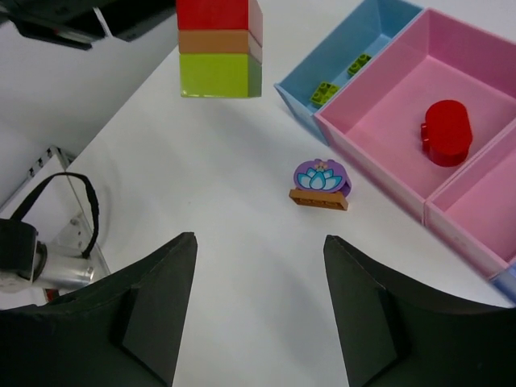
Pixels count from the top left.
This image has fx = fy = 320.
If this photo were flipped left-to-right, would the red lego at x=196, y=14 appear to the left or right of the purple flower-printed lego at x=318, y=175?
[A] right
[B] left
A
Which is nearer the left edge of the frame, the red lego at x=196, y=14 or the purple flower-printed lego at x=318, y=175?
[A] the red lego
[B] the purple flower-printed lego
A
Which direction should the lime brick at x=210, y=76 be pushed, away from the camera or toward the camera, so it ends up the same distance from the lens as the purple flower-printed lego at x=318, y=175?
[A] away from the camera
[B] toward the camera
A
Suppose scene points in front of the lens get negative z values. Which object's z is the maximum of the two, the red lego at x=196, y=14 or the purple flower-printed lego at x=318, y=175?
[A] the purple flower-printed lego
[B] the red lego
B
